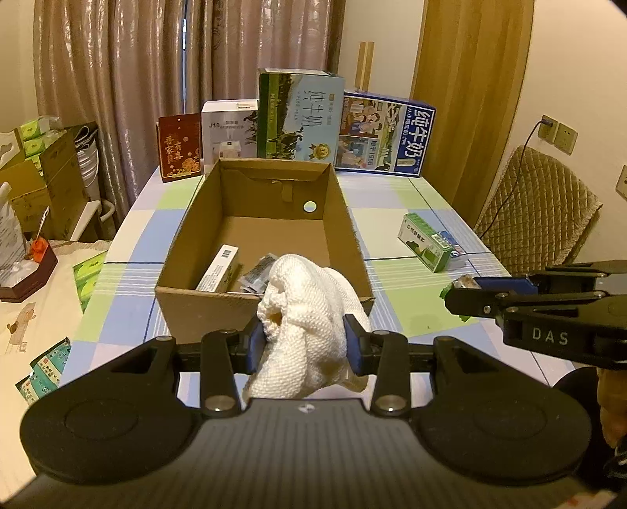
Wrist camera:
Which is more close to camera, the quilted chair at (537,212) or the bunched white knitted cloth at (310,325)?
the bunched white knitted cloth

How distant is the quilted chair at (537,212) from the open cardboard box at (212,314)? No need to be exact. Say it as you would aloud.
one hundred three centimetres

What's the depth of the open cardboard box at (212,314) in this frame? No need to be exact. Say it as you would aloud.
twenty-seven centimetres

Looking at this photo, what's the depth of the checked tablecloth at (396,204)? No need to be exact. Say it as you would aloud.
sixty-nine centimetres

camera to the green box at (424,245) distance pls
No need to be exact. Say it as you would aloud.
fifty-two centimetres

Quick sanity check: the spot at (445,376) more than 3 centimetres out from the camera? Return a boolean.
true

